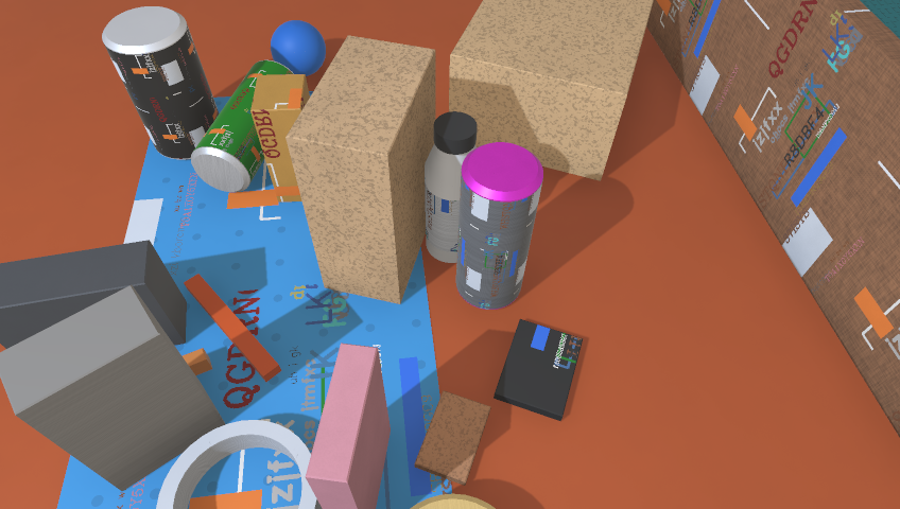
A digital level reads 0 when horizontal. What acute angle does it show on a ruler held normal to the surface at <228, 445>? 0°.
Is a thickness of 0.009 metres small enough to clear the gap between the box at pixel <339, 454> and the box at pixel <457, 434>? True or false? True.
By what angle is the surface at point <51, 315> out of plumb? 0°.
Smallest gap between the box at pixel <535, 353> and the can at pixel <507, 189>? 0.017 metres.
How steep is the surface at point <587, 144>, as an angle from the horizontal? 90°.
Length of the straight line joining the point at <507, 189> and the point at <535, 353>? 0.136 metres.
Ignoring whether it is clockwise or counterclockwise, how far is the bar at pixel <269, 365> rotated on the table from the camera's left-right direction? 46°.
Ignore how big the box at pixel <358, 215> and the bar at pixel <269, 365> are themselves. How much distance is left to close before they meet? 0.067 metres.
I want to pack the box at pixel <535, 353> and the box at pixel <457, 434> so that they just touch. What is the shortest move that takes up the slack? 0.010 metres.
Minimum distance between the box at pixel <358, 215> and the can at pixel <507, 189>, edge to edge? 0.037 metres.
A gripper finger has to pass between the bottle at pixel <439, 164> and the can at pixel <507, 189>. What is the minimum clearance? 0.004 metres.
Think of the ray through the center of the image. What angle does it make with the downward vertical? 37°.
